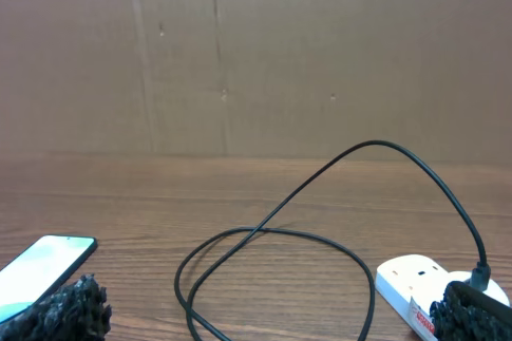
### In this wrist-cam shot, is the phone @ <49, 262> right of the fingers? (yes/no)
No.

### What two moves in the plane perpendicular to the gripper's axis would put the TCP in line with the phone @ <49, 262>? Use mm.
Left: 254mm / down: 177mm.

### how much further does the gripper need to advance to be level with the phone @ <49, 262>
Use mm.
Approx. 228mm.

